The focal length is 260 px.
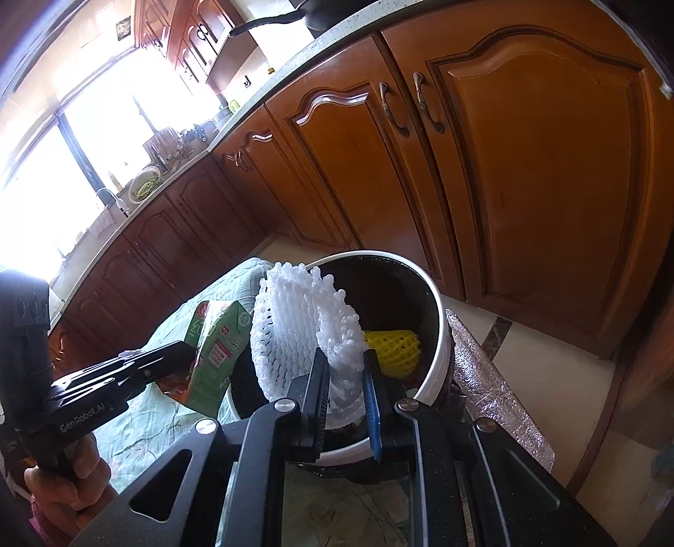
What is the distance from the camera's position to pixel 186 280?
138.9 cm

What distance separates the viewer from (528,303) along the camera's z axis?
476 mm

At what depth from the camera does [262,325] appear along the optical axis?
0.419ft

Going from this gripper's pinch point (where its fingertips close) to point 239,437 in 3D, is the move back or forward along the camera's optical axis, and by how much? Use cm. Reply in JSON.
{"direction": "back", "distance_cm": 6.6}

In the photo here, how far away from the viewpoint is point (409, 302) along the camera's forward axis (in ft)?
0.81

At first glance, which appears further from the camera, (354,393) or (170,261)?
(170,261)

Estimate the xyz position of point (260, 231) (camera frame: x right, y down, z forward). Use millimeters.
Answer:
(-534, -372, 1600)

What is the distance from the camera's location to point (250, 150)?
0.88m

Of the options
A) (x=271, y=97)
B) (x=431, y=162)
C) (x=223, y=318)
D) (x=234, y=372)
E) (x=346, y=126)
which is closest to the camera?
(x=223, y=318)

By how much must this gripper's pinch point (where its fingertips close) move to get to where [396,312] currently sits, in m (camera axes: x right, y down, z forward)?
(0.057, -0.011, 0.142)

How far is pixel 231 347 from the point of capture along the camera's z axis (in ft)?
0.54

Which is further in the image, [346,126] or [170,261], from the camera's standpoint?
[170,261]

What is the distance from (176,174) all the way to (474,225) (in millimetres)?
1497

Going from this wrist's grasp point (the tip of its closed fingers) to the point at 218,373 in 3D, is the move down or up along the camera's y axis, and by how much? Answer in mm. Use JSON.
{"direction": "down", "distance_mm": 20}

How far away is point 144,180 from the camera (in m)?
1.32

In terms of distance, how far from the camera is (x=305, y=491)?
18.1cm

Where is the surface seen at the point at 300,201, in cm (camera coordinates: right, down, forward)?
(-15.9, -33.1, 93.9)

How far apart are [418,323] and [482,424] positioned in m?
0.19

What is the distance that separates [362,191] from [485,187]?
0.33 meters

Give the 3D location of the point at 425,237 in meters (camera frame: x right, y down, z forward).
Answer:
(0.202, -0.124, 0.602)

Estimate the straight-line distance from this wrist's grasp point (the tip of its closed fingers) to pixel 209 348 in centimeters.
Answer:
8.9

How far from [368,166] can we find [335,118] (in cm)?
13.8

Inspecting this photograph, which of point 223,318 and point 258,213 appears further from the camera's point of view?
point 258,213

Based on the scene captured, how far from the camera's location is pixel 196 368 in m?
0.14

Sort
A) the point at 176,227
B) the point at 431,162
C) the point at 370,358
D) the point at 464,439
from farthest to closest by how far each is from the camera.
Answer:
1. the point at 176,227
2. the point at 431,162
3. the point at 370,358
4. the point at 464,439

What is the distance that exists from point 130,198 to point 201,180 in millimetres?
661

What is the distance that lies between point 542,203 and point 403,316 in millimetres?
304
